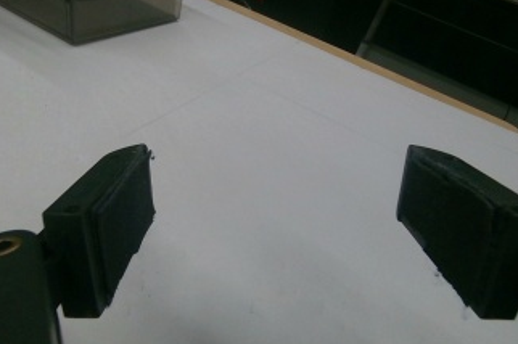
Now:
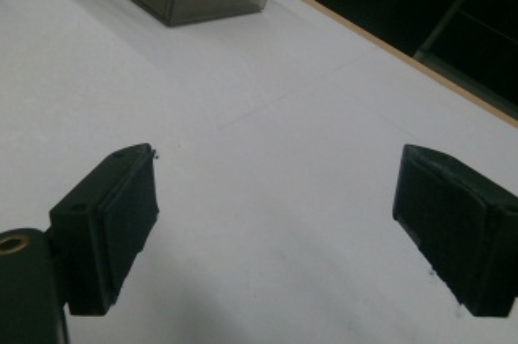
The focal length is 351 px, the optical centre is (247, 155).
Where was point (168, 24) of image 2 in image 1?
[73, 43]
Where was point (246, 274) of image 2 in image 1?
[142, 273]
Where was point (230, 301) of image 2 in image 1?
[122, 303]
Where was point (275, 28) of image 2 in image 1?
[192, 34]
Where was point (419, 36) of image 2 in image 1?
[361, 29]
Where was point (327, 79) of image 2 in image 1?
[244, 76]
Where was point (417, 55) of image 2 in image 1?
[361, 47]
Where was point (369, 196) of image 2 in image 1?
[281, 181]
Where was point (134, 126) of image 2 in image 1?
[27, 145]
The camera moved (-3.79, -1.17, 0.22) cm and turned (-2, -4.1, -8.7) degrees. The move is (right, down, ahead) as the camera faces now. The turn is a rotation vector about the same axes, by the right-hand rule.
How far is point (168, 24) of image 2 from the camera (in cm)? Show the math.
In image 1: (73, 43)
Lens distortion: small
Corrected for the turn = (73, 43) rotated by (2, 4.1, 8.7) degrees = (120, 10)
Disparity in x = 120 - 168 = -48 px
Pixels from centre = 120 - 247 = -127 px
Depth = (focal length · move right - pixels from centre · move ahead) / disparity = (351 · (-3.79) - (-127) · 0.22) / (-48) = (-1330.29 - (-27.94)) / (-48) = -1302.35 / (-48) = 27.1 cm
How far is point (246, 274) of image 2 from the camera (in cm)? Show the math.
In image 1: (142, 273)
Lens distortion: small
Corrected for the turn = (142, 273) rotated by (2, 4.1, 8.7) degrees = (155, 243)
Disparity in x = 155 - 246 = -91 px
Pixels from centre = 155 - 247 = -92 px
Depth = (focal length · move right - pixels from centre · move ahead) / disparity = (351 · (-3.79) - (-92) · 0.22) / (-91) = (-1330.29 - (-20.24)) / (-91) = -1310.05 / (-91) = 14.4 cm
